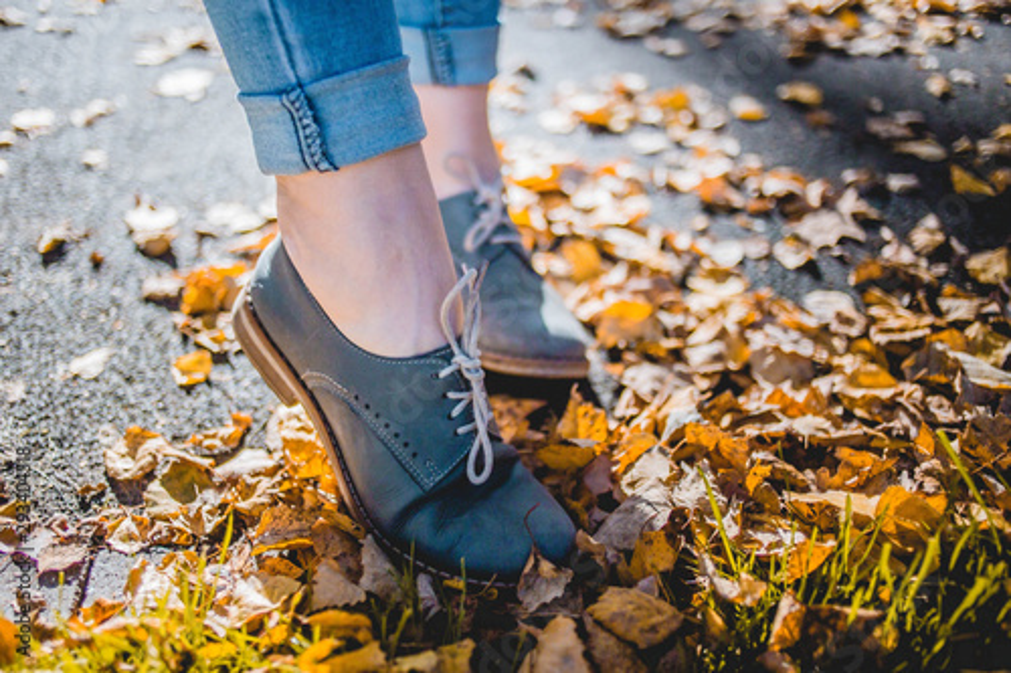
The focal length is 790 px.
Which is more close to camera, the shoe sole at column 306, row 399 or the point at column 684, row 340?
shoe sole at column 306, row 399
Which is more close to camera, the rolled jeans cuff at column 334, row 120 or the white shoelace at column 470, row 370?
rolled jeans cuff
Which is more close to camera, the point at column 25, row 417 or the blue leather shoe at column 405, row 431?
blue leather shoe at column 405, row 431
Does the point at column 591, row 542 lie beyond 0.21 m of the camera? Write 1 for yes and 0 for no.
1
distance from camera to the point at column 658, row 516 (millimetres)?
474
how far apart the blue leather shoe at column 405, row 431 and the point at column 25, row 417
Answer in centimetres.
27.6
